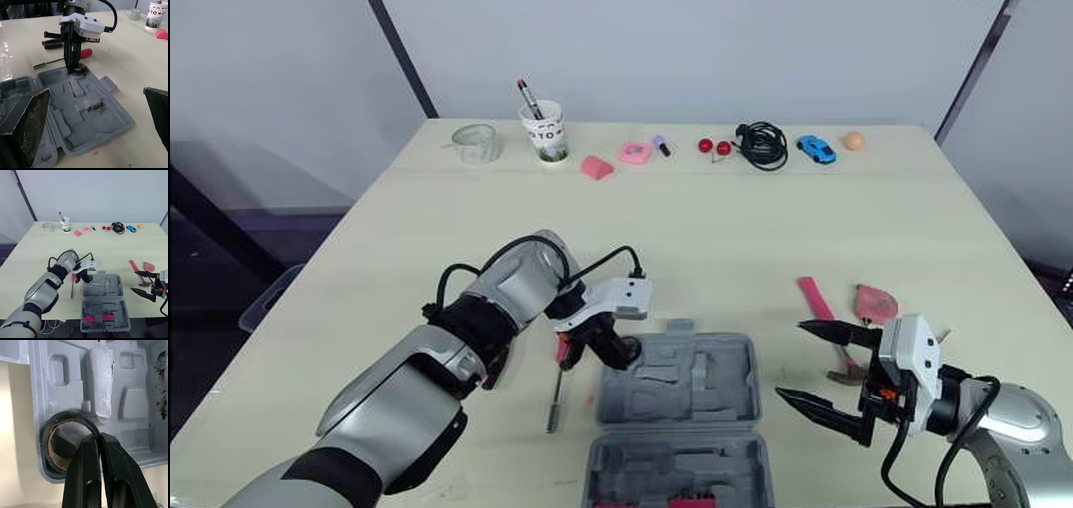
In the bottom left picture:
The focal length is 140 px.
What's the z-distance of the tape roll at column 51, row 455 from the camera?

Close to 9.1 cm.

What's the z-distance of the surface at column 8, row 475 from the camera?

Close to 9.7 cm.

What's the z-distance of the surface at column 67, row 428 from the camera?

Close to 9.9 cm.

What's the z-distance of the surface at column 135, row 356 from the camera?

Close to 11.9 cm.

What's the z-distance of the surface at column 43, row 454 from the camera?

Close to 9.3 cm.

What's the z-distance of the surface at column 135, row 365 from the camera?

Close to 11.9 cm.

